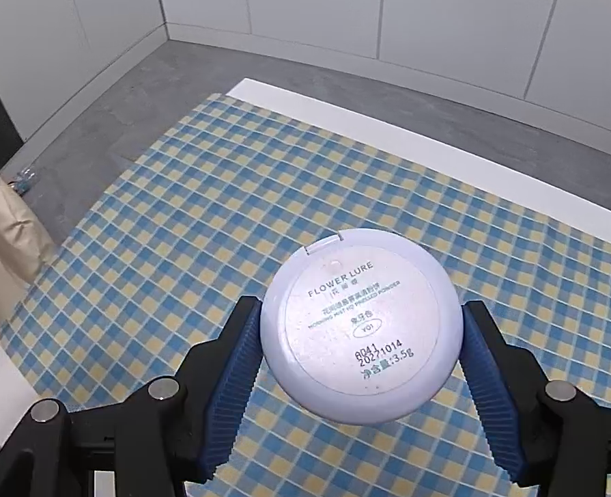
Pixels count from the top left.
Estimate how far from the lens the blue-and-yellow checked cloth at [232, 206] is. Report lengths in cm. Maybe 42.8 centimetres.
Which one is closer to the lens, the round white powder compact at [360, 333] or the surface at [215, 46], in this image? The round white powder compact at [360, 333].
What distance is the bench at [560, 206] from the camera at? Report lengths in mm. Its depth is about 400 millimetres.
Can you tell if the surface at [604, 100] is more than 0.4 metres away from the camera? Yep.
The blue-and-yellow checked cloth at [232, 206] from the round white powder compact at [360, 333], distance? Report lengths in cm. It's about 33.9 centimetres.
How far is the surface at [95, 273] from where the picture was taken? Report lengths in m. Roughly 0.391 metres.
